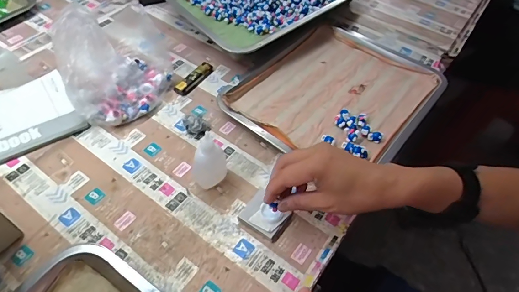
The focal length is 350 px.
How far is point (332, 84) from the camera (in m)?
0.55
